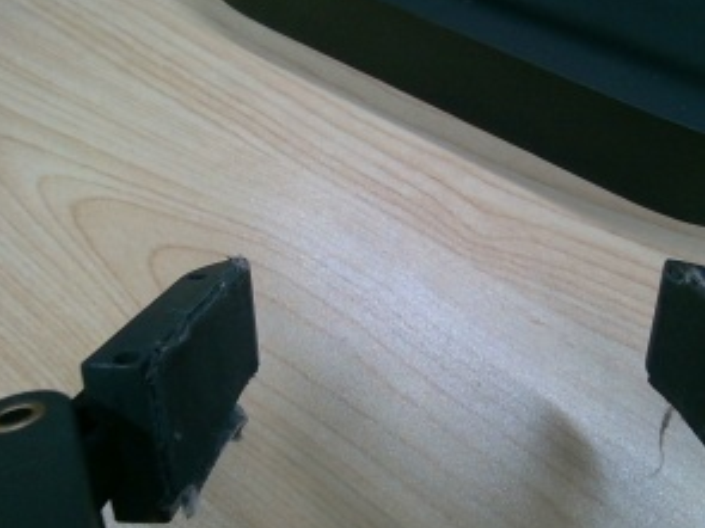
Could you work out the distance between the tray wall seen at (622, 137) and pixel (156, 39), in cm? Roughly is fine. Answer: 16
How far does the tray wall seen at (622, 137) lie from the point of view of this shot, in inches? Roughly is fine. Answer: 5
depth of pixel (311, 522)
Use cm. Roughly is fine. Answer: 10
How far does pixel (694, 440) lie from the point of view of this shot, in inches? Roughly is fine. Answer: 4
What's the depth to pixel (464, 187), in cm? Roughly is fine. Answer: 15
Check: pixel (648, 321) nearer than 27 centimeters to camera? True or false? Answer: true
